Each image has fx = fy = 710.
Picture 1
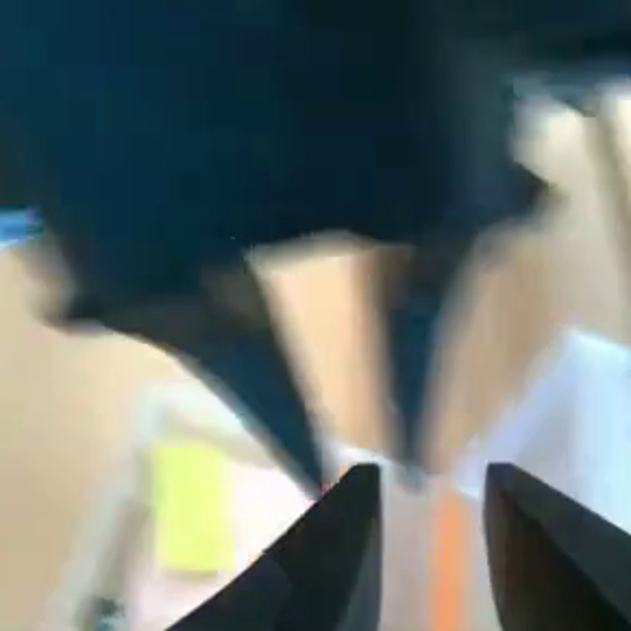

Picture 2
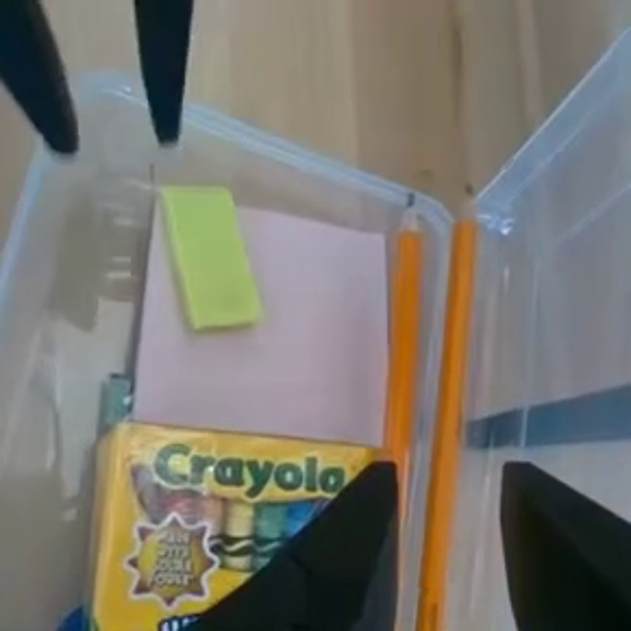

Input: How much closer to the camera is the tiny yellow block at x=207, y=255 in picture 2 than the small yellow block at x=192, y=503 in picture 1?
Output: 4.1 centimeters
